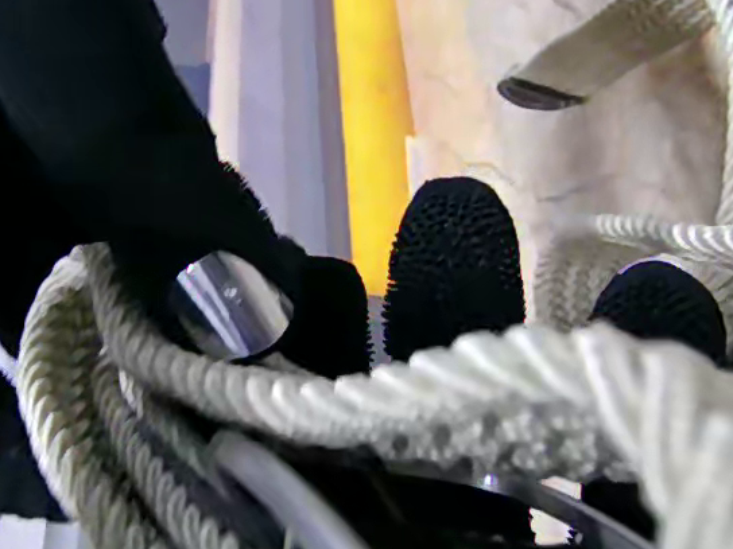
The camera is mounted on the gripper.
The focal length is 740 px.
Of pixel 68,135 and pixel 236,88, the more distant from the viewpoint is pixel 236,88.
Of pixel 598,97 and pixel 88,30, the more distant from the viewpoint is pixel 598,97.
Of pixel 540,179 and pixel 224,7, the more distant from the viewpoint is pixel 224,7.
Pixel 598,97 lies at a distance from pixel 540,179 of about 7 cm.
The camera sees pixel 159,291 at a depth of 10 cm.
The estimated distance from pixel 88,30 to pixel 224,7 is 62 cm.
